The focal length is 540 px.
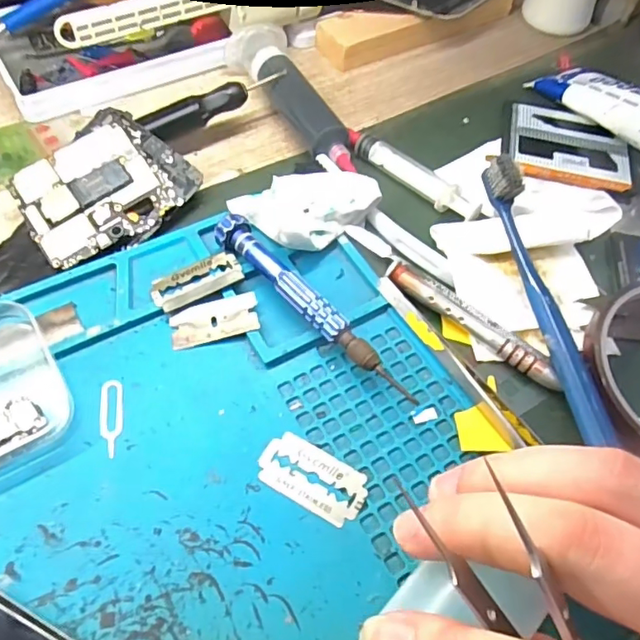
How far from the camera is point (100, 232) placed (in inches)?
10.22

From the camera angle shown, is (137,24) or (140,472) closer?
(140,472)

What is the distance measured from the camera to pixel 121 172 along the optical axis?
0.882 ft

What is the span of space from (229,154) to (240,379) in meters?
0.150

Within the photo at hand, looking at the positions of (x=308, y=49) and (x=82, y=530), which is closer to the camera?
(x=82, y=530)

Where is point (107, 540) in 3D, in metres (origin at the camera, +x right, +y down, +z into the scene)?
(-0.077, 0.080, 0.195)

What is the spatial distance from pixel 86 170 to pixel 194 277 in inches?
3.17

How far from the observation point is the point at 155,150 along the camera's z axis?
0.278 metres

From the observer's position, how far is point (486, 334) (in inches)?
9.57

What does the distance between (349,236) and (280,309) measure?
5.4 cm

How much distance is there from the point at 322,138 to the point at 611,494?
0.740 ft

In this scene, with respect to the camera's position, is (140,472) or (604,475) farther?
(140,472)

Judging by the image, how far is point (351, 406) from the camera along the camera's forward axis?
0.228 m

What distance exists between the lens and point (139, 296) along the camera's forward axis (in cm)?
24.7

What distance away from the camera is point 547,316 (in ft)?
0.785

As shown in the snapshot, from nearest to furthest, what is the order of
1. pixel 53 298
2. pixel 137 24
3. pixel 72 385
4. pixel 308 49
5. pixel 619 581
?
pixel 619 581 < pixel 72 385 < pixel 53 298 < pixel 137 24 < pixel 308 49

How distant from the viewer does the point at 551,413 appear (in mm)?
230

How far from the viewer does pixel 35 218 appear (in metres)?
0.259

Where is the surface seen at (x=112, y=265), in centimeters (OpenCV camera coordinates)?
(-9.8, -2.6, 25.5)

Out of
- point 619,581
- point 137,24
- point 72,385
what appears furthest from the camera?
point 137,24

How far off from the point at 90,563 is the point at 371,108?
29.3 cm

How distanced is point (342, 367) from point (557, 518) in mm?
120

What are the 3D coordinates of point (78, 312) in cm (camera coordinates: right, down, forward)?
(-11.0, -0.3, 24.4)
